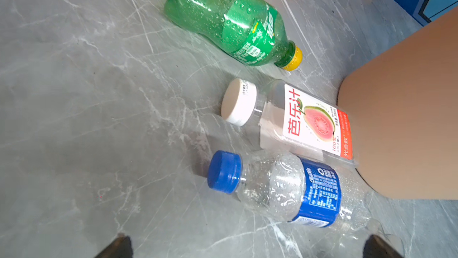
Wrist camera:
Prompt: Moving the green bottle near (213, 6) only sideways to close the gap with the red label near (347, 139), does it go right or left?
Response: right

Prompt: Splitting the image down the middle, would the right piece hold more or less of the red label near (347, 139) than the left piece?
Response: more

